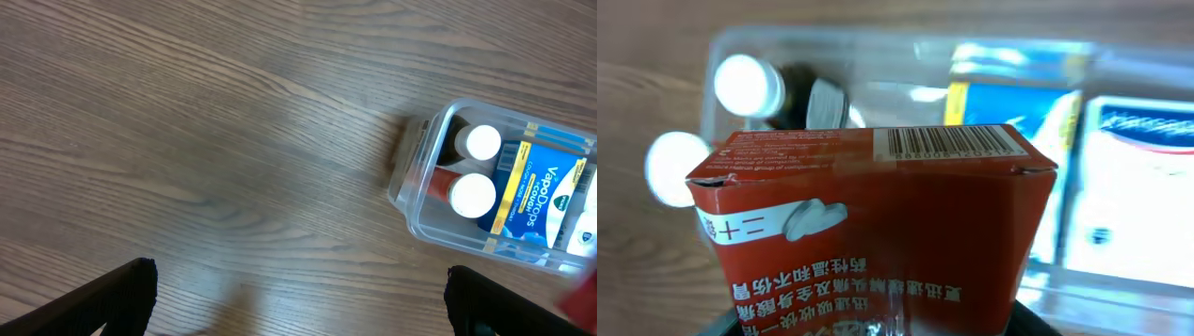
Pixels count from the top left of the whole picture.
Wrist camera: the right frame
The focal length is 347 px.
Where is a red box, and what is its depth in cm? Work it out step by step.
Position in the image: (868, 237)
Edges: (715, 249), (1029, 249)
Size in the image = 1029 − 715 = 314 px
Physical size ≈ 5.6 cm
Distance = focal length × physical size ÷ size in the image = 347 × 5.6 ÷ 314 = 6.2 cm
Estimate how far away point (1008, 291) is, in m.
0.07
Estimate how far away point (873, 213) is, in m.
0.06
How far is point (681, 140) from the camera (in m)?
0.13
